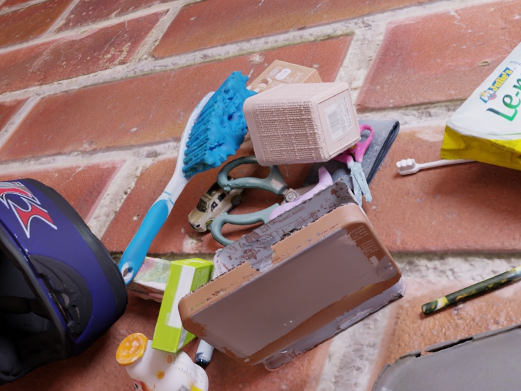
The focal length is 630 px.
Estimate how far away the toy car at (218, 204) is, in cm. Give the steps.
Edges: (193, 230), (243, 189)
True size across the view ≈ 8.8 cm
Apparent size = sqrt((243 - 193)^2 + (230 - 189)^2) = 65 px
Distance = focal length * true size / apparent size = 630 * 8.8 / 65 = 85.3 cm
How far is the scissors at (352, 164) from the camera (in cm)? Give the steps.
Edges: (362, 124), (359, 205)
True size across the view ≈ 10.1 cm
Apparent size = sqrt((362 - 359)^2 + (205 - 124)^2) = 81 px
Distance = focal length * true size / apparent size = 630 * 10.1 / 81 = 78.6 cm
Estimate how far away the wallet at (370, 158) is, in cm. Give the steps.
Edges: (307, 186), (378, 120)
True size across the view ≈ 12.6 cm
Apparent size = sqrt((378 - 307)^2 + (186 - 120)^2) = 97 px
Distance = focal length * true size / apparent size = 630 * 12.6 / 97 = 81.8 cm
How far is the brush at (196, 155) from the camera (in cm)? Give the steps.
Edges: (248, 77), (124, 283)
True size across the view ≈ 31.0 cm
Apparent size = sqrt((248 - 124)^2 + (283 - 77)^2) = 240 px
Distance = focal length * true size / apparent size = 630 * 31.0 / 240 = 81.4 cm
